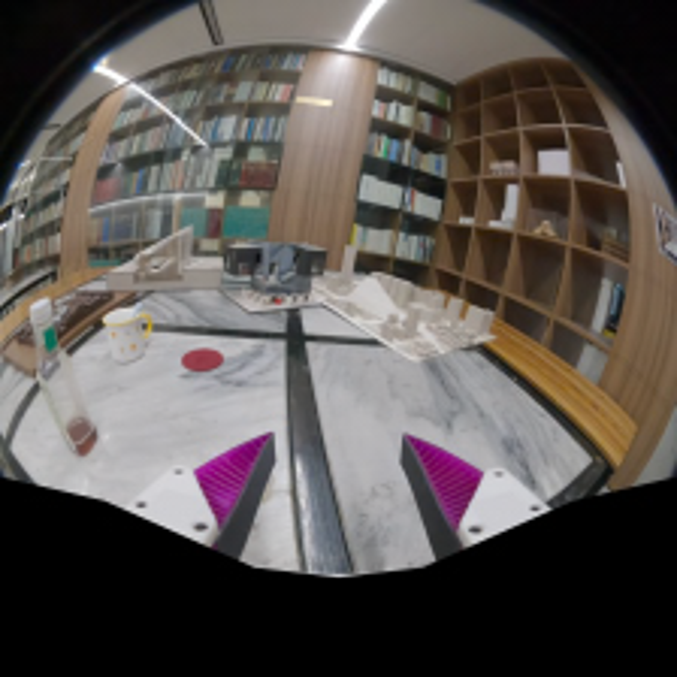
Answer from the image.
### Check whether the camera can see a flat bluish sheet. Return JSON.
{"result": false}

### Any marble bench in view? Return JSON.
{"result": true}

